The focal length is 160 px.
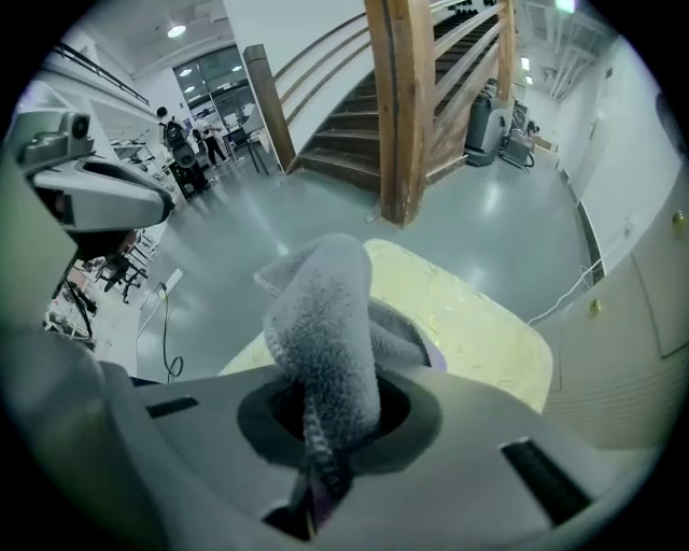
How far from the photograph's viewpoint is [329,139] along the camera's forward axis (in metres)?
1.246

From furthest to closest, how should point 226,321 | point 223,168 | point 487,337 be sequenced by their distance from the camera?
1. point 223,168
2. point 226,321
3. point 487,337

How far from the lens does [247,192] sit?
152.0cm

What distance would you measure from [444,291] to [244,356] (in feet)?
0.609

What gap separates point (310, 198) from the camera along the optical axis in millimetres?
1116

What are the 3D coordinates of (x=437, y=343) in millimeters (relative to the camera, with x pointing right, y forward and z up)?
(68, 103, -51)

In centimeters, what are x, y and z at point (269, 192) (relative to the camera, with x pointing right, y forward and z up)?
(-69.5, 135.3, 75.8)

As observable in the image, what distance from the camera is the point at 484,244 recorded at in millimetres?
652

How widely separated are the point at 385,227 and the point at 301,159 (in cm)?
126.1

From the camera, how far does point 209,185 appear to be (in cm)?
223.3

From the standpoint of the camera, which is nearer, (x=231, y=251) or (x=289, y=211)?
(x=231, y=251)

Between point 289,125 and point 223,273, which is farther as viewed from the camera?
point 289,125

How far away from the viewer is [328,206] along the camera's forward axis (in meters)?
1.013

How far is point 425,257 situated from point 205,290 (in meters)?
1.181

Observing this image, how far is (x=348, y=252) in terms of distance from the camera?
111 millimetres

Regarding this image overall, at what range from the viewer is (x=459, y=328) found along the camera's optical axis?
105 mm

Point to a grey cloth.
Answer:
(324, 313)

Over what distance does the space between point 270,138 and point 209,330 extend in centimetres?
181.6
